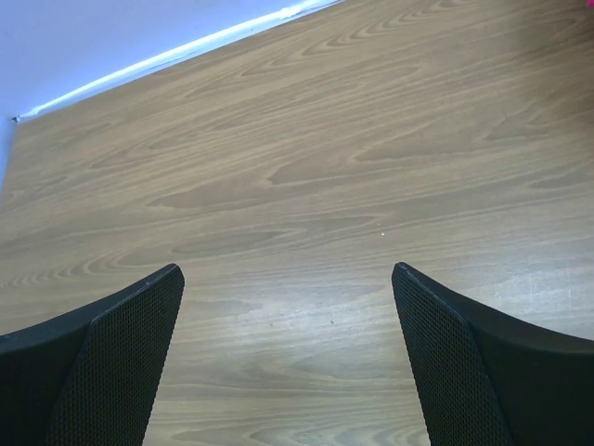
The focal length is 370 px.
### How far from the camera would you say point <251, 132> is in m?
0.475

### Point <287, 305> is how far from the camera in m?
0.392

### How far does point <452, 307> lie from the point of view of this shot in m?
0.096

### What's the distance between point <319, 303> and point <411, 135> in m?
0.205

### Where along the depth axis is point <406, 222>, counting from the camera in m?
0.369

